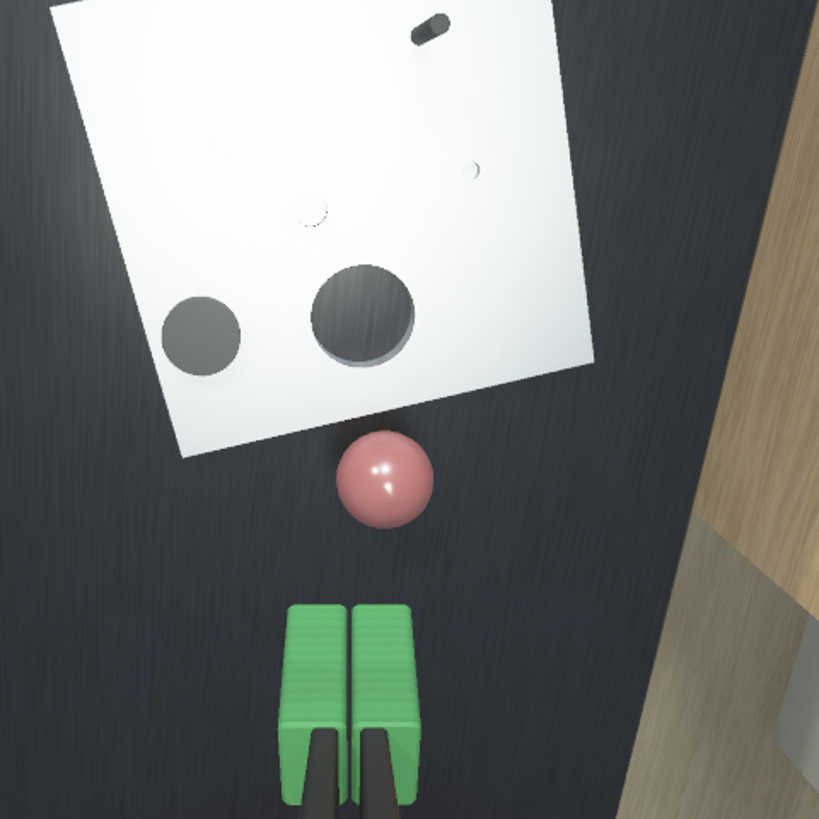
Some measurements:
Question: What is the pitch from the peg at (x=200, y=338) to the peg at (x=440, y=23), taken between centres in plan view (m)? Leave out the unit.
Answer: 0.15

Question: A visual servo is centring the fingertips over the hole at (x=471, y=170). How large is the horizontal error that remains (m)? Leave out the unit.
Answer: 0.10

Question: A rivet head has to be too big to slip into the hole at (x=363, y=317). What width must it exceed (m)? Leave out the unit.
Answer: 0.04

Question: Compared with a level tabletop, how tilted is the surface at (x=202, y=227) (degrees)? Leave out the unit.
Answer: 0

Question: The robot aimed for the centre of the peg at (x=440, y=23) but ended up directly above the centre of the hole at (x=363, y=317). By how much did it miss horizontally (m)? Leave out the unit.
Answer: 0.11

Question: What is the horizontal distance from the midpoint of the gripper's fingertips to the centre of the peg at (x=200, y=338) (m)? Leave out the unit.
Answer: 0.04

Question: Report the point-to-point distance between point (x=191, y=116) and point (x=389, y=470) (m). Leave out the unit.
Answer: 0.16

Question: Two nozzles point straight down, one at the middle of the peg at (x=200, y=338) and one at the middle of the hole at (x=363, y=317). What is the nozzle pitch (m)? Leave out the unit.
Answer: 0.07

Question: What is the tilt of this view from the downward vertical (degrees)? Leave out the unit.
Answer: 21

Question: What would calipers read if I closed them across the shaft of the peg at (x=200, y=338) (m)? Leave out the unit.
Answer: 0.03

